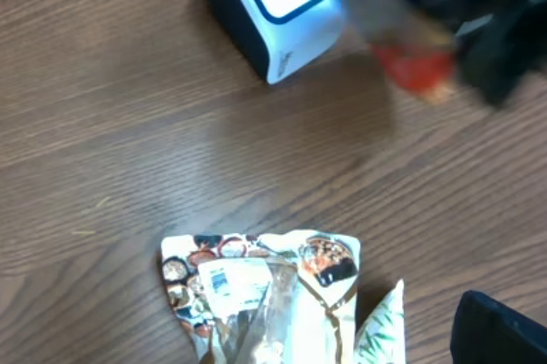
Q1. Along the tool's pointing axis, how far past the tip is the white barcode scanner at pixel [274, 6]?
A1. roughly 29.6 centimeters

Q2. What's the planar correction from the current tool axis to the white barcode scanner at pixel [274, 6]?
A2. 5.0 centimeters to the right, then 2.7 centimeters up

